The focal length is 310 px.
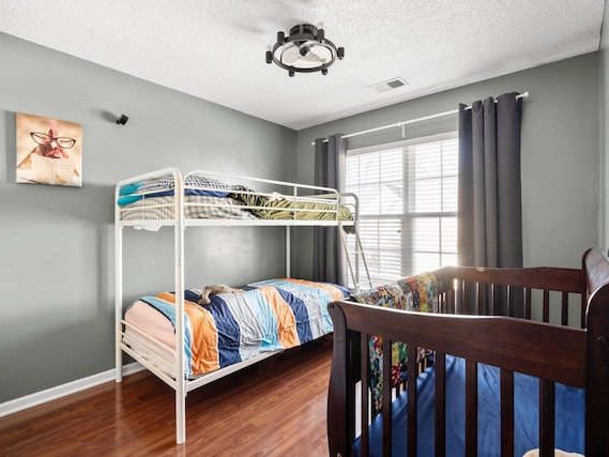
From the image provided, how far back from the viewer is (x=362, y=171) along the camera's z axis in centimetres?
341

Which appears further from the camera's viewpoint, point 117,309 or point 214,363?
point 117,309

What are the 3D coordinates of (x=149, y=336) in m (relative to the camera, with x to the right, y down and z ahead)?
(-1.01, 0.71, 2.04)

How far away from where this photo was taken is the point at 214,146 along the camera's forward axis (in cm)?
309

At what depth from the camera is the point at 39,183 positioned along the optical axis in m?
2.06

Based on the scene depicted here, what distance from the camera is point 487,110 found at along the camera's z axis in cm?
246

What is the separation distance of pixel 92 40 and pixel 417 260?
3.04m

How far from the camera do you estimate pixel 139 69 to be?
240 centimetres

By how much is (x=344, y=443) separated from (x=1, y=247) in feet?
7.50

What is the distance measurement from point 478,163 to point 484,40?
854 millimetres

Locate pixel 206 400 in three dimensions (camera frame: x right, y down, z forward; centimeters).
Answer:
(-66, 115, 209)

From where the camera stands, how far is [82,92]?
226 cm

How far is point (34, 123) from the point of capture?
2.03 metres

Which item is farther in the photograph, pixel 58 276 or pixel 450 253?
pixel 450 253

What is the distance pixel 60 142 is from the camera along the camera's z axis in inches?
83.9

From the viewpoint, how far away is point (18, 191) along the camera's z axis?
2.00m

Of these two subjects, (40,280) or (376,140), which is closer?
(40,280)

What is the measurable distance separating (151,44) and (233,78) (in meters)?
0.66

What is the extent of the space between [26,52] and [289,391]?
9.37ft

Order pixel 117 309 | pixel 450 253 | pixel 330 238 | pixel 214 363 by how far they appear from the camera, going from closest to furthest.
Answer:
pixel 214 363, pixel 117 309, pixel 450 253, pixel 330 238

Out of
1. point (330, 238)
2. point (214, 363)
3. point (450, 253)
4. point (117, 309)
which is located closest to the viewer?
point (214, 363)

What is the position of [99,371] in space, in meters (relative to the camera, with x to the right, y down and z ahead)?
(-1.55, 1.08, 2.35)

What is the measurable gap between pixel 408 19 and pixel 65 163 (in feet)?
7.89
